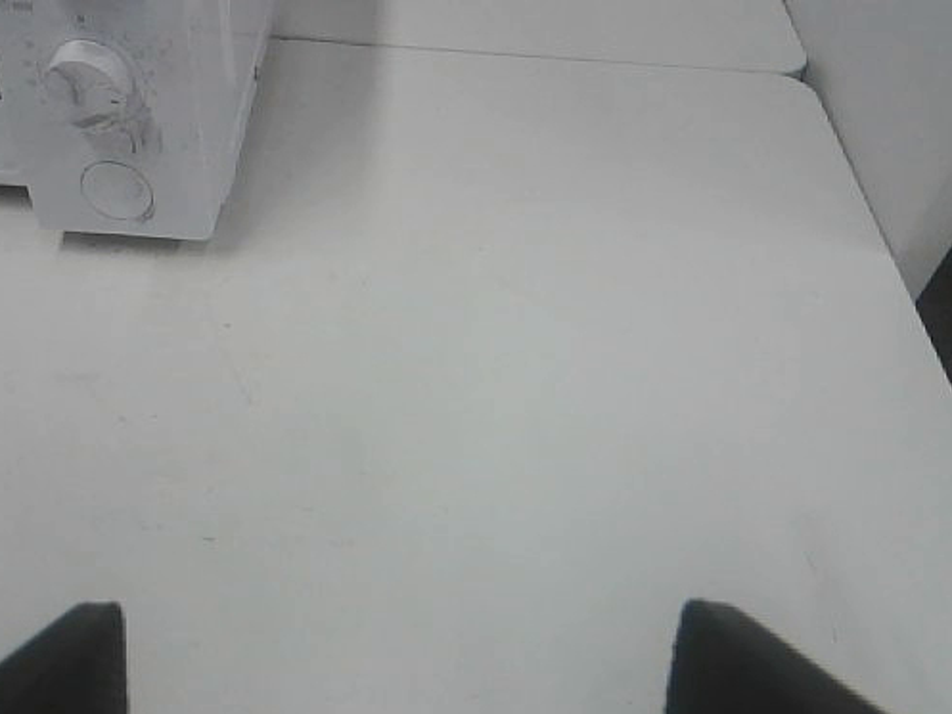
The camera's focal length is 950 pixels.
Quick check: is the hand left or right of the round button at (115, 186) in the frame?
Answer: right
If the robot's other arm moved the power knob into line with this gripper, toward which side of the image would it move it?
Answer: right
